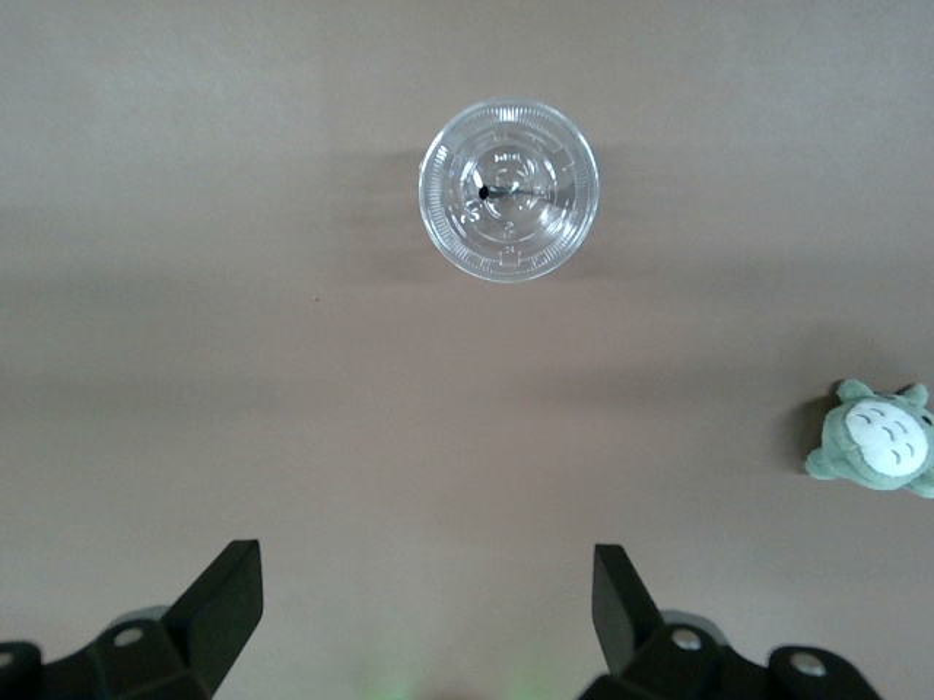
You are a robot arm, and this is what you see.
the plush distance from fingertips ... 439 mm
